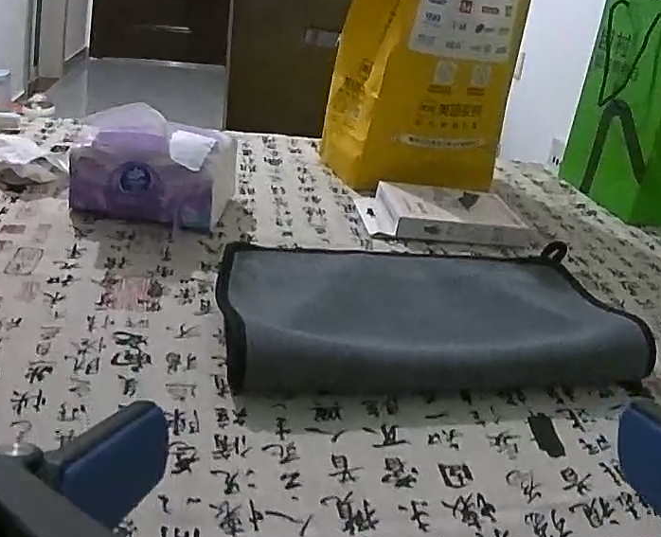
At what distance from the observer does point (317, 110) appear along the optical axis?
141.1cm

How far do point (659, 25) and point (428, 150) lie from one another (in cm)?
31.3

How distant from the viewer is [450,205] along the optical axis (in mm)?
673

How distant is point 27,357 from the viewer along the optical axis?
40.2cm

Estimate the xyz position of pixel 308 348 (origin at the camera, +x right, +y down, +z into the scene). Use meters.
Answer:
(-0.013, 0.046, 0.405)

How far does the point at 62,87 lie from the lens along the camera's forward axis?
3841mm

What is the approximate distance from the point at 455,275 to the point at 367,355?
0.170 metres

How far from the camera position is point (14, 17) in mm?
3047

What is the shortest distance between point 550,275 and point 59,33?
403.6 centimetres

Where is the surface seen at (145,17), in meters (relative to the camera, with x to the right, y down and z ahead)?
(-1.287, -1.685, 4.501)

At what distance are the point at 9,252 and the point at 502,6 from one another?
20.39 inches

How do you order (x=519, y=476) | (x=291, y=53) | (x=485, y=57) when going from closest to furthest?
1. (x=519, y=476)
2. (x=485, y=57)
3. (x=291, y=53)

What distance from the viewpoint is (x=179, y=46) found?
4.616 meters

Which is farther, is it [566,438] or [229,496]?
[566,438]

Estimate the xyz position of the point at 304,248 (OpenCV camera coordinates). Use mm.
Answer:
(-22, -17, 594)

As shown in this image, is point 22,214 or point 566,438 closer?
point 566,438

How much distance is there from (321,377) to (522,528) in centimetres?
14.4

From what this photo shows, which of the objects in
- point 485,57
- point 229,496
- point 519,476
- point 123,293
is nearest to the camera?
point 229,496

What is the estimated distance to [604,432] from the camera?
1.341 ft

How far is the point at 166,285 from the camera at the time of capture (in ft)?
1.667

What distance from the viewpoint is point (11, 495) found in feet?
0.269

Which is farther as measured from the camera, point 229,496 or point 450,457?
point 450,457

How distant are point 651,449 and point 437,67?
606 mm
